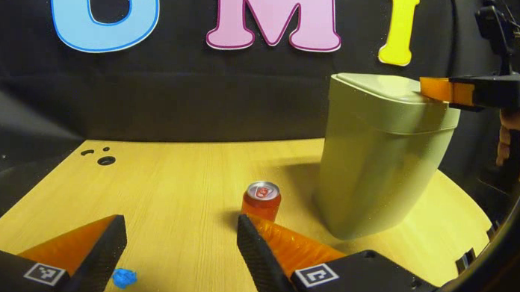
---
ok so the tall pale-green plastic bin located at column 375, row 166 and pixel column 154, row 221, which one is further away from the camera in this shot pixel column 154, row 221
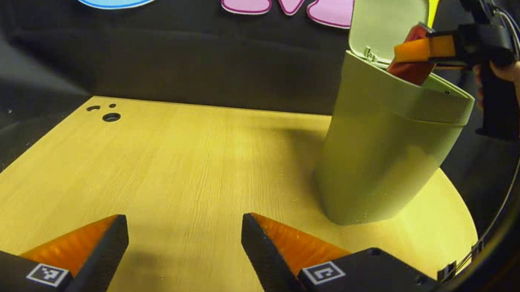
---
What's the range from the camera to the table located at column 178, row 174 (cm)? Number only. 45.4
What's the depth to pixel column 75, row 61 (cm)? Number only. 48.7
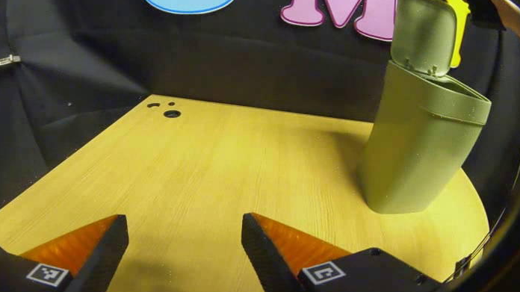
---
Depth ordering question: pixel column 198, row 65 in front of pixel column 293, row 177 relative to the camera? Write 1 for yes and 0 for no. 0
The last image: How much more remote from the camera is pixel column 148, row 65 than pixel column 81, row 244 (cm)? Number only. 56.1
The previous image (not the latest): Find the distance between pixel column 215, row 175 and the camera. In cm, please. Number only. 47.5
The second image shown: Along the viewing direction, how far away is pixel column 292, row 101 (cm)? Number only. 69.9
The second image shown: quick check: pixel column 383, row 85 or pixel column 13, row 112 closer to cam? pixel column 383, row 85
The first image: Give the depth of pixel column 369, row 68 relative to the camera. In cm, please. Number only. 63.1
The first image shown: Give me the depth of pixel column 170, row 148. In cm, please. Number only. 67.0
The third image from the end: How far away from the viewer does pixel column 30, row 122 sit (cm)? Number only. 48.3
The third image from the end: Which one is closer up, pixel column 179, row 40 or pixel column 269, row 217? pixel column 269, row 217
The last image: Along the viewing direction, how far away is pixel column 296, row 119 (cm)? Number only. 76.3
